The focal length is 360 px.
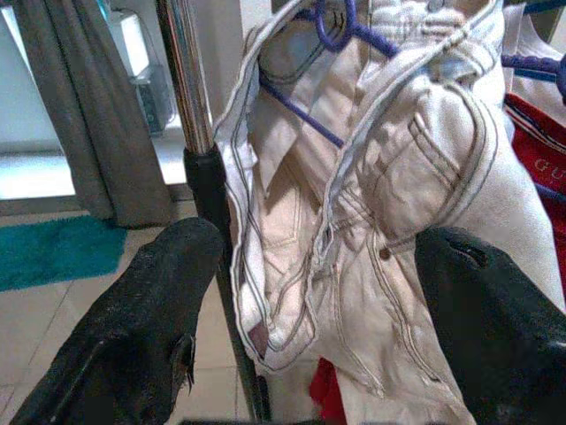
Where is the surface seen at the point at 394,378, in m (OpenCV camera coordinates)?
(0.095, 0.142, 0.311)

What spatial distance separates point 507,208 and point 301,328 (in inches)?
9.53

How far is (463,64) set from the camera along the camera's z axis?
17.4cm

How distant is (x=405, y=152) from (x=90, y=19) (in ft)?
3.080

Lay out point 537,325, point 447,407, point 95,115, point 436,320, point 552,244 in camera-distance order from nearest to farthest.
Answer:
point 537,325
point 436,320
point 552,244
point 447,407
point 95,115

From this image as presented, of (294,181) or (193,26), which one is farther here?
(294,181)

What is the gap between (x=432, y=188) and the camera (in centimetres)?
19.6

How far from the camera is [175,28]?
0.688 feet

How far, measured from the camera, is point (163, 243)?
8.3 cm

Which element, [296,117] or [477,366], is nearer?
[477,366]

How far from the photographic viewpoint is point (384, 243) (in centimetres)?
24.9

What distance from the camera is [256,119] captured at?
0.346 m

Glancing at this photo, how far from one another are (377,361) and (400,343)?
5.3cm

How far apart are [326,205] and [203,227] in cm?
16.0

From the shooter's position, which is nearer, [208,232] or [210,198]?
[208,232]

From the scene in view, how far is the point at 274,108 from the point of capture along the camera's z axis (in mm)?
330

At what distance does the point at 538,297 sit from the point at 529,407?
0.019m

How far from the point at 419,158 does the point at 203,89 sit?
0.146 metres

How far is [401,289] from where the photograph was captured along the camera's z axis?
0.821 ft

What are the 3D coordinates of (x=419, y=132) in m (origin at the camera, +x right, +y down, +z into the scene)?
(0.071, -0.043, 0.189)

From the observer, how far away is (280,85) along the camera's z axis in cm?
30.9

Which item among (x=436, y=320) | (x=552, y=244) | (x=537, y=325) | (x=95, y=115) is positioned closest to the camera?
(x=537, y=325)

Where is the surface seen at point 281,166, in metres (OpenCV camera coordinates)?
(-0.004, -0.048, 0.367)
